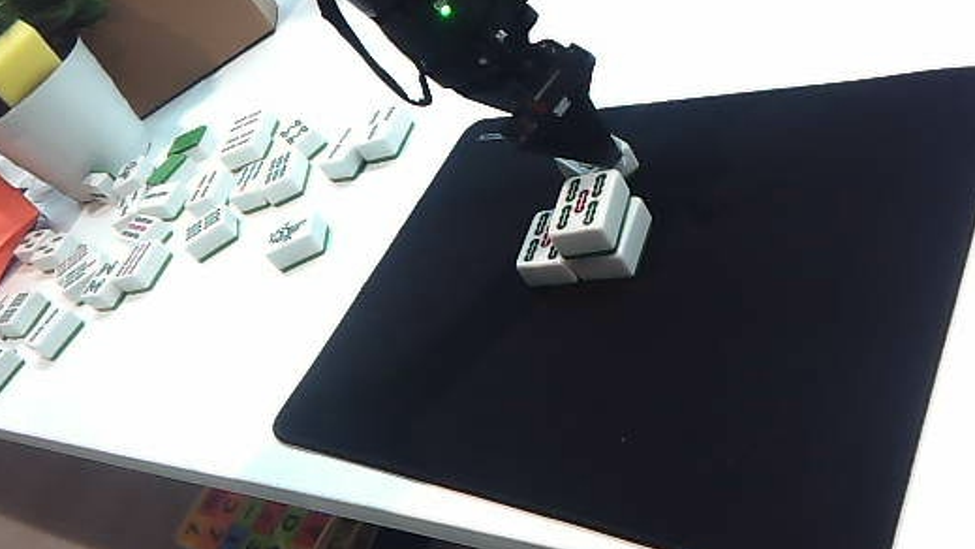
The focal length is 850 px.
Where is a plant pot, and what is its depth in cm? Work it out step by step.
Pixel: (72, 128)
Opposite edges: (26, 170), (116, 91)
Size in the image = √((116 - 26)² + (170 - 91)²) = 120 px
Actual size ≈ 13.4 cm
Depth = focal length · actual size / size in the image = 850 · 13.4 / 120 = 94.9 cm
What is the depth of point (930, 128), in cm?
42.6
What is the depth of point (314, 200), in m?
0.726
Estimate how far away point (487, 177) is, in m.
0.606
